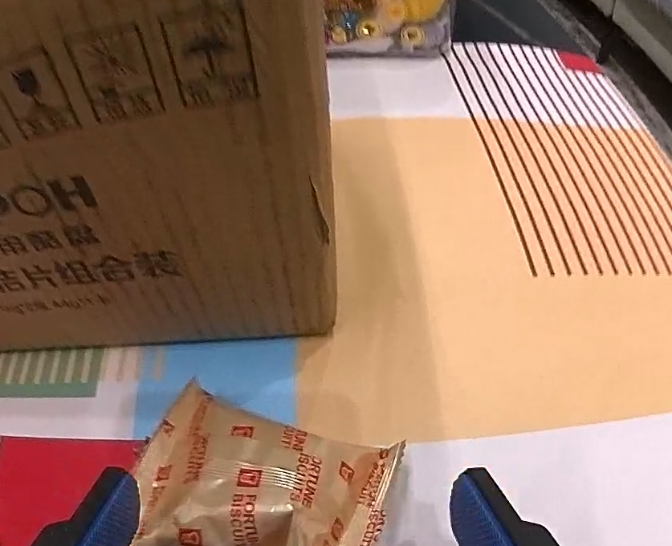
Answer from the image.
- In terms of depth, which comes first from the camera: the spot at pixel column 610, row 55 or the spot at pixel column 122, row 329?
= spot at pixel column 122, row 329
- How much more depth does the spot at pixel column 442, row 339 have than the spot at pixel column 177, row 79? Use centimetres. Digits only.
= 9.5
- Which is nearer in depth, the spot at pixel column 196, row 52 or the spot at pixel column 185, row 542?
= spot at pixel column 196, row 52
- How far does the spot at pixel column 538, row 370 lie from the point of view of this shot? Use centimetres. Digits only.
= 18.3
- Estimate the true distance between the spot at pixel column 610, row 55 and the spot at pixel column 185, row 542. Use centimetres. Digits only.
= 145.4
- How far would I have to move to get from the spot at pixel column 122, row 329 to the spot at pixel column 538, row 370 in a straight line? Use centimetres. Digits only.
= 16.4
